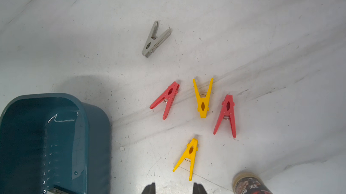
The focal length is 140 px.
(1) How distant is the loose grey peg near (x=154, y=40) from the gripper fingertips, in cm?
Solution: 21.5 centimetres
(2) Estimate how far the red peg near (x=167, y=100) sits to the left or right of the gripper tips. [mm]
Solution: Left by 14 millimetres
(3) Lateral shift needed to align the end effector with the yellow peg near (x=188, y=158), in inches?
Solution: Right by 0.7 inches
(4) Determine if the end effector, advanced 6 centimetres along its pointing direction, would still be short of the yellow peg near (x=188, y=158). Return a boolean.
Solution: True
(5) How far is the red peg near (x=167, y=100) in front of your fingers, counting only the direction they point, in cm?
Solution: 14.9 centimetres
